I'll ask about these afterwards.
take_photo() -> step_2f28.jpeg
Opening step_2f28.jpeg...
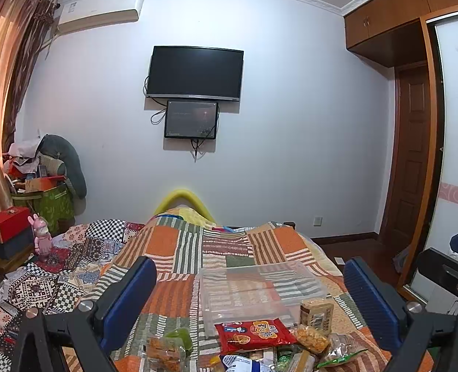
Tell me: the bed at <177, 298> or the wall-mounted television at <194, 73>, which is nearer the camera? bed
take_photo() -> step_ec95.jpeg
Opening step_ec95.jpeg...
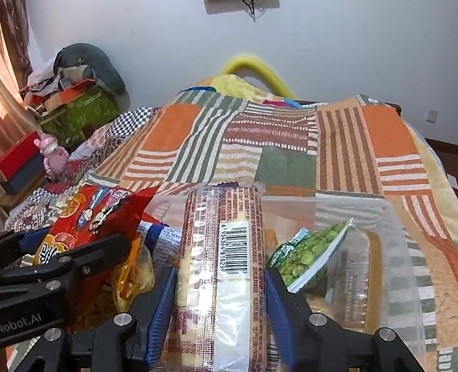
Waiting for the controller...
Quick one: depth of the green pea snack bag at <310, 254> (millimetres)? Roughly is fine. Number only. 121
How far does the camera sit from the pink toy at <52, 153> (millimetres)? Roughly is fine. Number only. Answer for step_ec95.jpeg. 829
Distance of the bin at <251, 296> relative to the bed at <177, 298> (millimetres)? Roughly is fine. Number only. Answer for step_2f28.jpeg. 178
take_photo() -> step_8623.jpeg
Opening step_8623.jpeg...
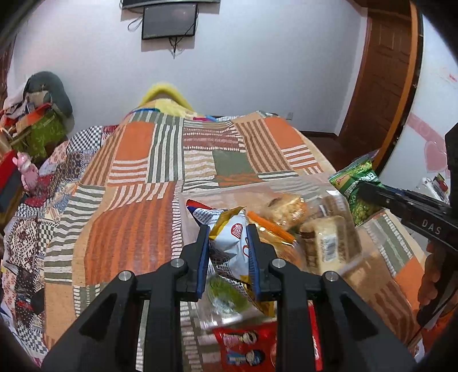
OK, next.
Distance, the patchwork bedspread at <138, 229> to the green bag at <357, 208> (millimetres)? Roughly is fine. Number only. 306
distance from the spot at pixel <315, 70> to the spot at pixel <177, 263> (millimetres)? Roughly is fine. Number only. 1992
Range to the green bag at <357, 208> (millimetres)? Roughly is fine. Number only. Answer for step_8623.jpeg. 156
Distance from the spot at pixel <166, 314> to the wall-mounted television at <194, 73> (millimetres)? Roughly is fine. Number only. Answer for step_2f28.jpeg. 1602
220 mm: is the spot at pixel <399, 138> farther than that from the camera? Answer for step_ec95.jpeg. yes
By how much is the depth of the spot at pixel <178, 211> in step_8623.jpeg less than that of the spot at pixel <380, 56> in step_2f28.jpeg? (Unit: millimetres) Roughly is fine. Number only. 1343
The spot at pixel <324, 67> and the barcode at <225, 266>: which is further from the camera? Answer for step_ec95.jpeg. spot at pixel <324, 67>
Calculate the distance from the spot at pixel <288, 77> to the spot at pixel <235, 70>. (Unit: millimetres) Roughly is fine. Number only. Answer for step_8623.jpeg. 540
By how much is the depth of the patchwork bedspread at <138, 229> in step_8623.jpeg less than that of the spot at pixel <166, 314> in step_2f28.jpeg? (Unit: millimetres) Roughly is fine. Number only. 174
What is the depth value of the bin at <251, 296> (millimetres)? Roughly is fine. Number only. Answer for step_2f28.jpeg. 493
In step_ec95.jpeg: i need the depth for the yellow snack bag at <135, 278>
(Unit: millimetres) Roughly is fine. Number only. 126
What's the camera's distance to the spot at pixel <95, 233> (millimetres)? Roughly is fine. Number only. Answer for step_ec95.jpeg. 123
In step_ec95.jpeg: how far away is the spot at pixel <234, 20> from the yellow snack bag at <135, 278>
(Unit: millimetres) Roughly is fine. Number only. 1434
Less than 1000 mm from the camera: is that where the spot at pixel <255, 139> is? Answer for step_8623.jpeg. yes
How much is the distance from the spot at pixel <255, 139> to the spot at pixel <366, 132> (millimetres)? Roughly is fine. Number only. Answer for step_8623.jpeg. 1806
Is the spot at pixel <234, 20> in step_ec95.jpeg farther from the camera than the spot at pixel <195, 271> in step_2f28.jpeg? yes
